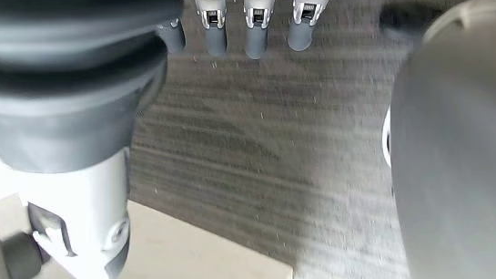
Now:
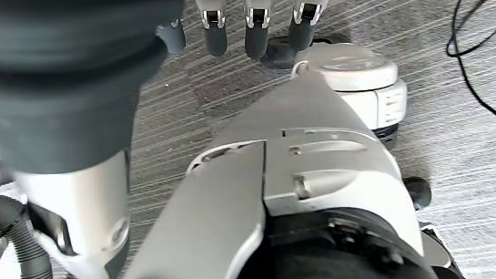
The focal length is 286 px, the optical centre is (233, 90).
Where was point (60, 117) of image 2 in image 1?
on the gripper
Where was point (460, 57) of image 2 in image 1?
out of view
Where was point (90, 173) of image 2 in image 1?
on the gripper
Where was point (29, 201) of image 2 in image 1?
on the gripper
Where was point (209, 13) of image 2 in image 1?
on the gripper
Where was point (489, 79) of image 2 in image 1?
out of view
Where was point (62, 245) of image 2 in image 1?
on the gripper
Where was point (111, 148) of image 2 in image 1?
on the gripper
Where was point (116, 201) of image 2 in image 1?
on the gripper
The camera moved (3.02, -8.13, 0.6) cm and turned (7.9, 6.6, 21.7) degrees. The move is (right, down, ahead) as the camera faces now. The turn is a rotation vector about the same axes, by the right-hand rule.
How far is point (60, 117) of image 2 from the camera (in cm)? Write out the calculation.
Match in image 1: it moves with the camera, so can't triangulate
Depth ≈ 5.0 cm
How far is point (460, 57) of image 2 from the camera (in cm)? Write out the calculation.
Match in image 1: out of view, so can't triangulate
Depth ≈ 54.3 cm
